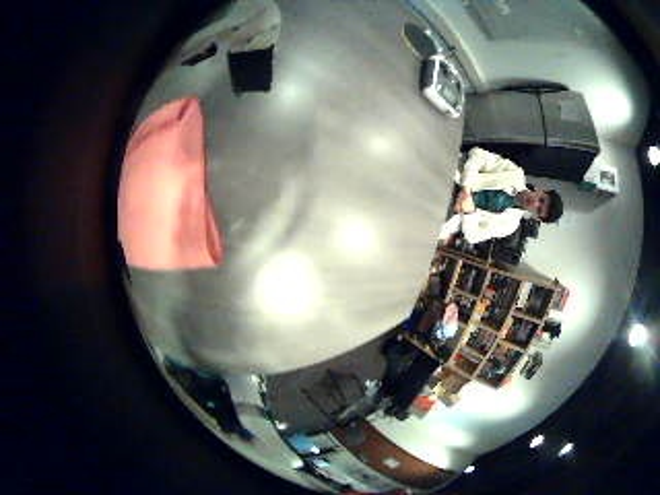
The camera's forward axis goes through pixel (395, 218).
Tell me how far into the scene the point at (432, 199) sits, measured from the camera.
~45.1 centimeters
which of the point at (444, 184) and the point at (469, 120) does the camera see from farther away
the point at (469, 120)
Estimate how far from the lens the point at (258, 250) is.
~17.5 centimeters
